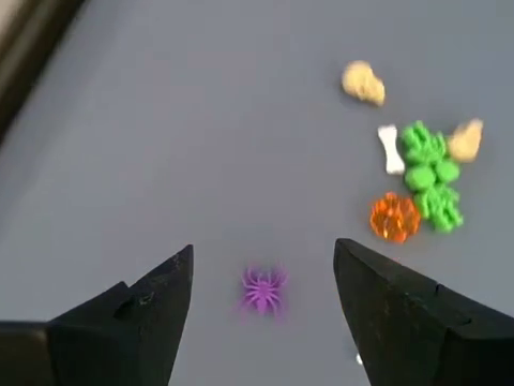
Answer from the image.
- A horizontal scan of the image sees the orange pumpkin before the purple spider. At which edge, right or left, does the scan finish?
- left
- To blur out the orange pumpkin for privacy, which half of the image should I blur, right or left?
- right
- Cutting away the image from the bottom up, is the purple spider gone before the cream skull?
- yes
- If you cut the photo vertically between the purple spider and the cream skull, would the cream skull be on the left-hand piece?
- no
